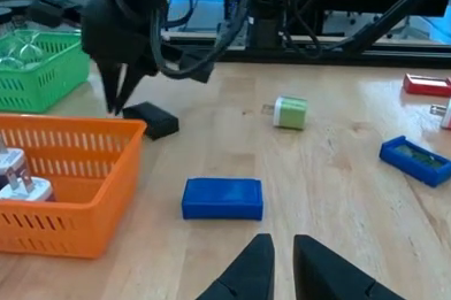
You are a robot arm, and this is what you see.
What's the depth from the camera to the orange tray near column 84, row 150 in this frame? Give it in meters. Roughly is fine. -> Roughly 0.31 m.
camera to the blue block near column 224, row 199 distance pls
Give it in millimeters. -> Close to 285 mm.
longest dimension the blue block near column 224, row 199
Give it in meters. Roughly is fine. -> I'd guess 0.06 m.
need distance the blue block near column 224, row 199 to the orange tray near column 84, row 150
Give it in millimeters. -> Looks like 127 mm.
